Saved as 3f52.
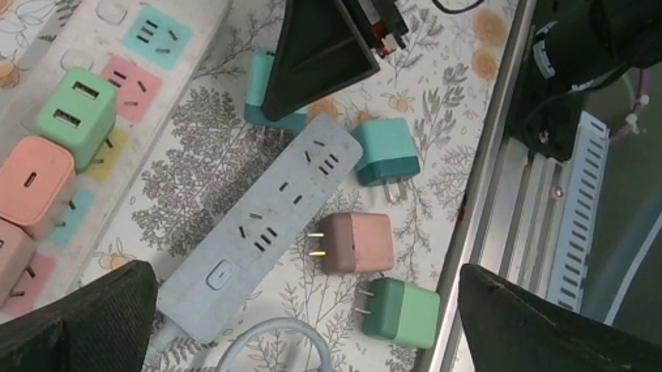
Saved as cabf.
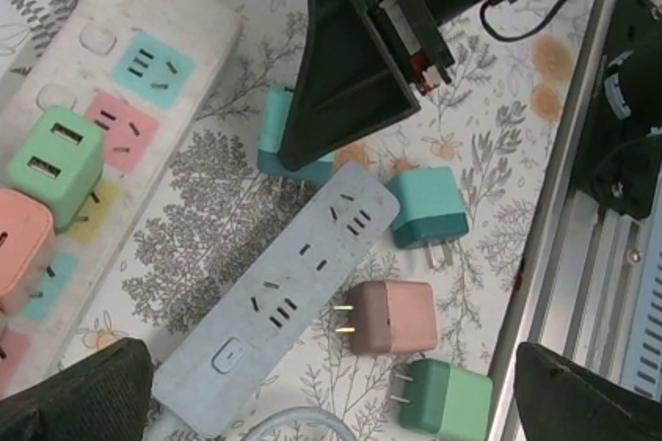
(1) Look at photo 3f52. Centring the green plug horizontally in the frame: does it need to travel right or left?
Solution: right
